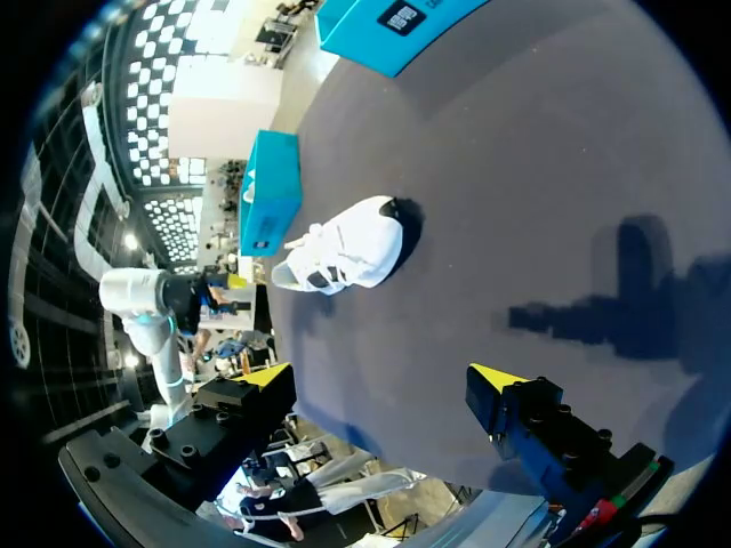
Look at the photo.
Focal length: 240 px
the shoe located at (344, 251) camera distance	311 millimeters
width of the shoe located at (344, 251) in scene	94 millimeters
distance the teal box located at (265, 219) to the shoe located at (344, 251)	454 millimeters
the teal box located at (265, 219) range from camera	630 millimeters
